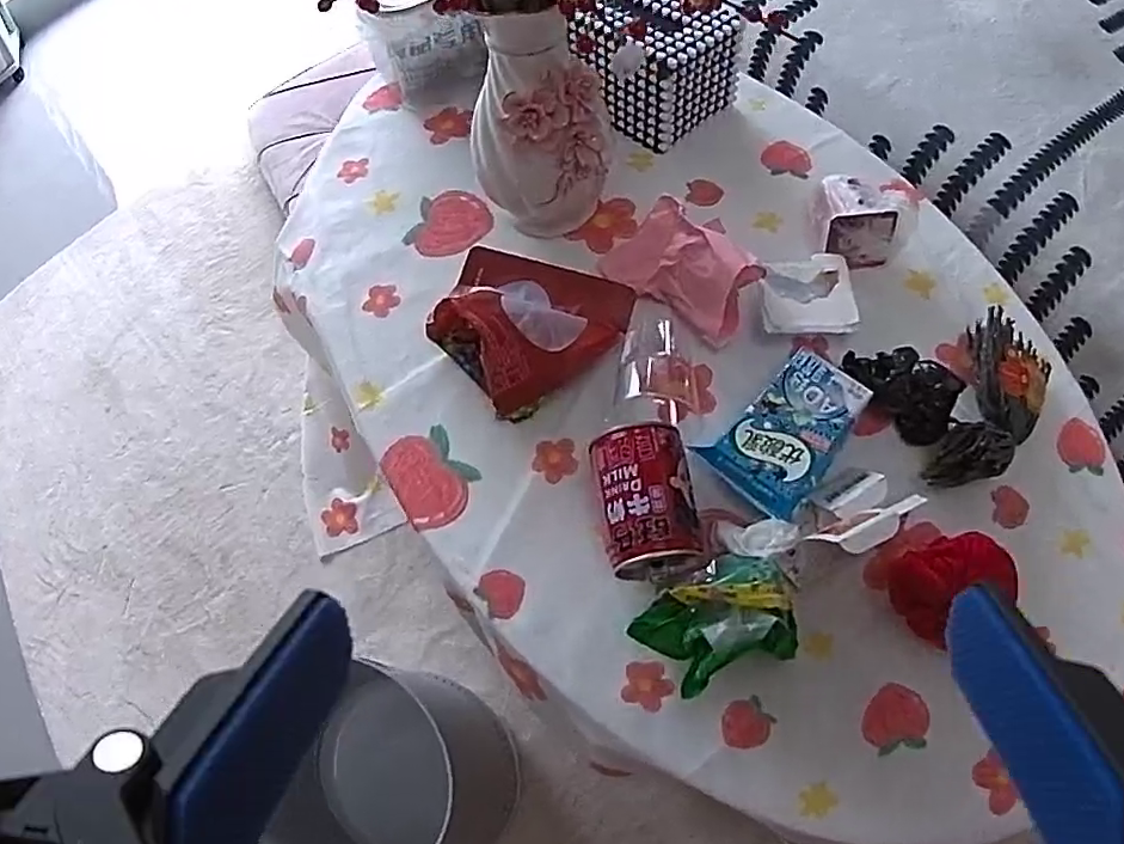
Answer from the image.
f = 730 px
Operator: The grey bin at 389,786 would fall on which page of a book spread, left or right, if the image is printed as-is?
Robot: Left
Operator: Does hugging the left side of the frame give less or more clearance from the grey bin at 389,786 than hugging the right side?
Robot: Less
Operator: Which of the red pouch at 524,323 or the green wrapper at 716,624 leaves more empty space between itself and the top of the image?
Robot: The green wrapper
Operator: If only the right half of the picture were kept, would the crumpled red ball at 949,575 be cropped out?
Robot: No
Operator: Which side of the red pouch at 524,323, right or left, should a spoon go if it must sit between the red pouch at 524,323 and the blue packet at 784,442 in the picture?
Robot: Right
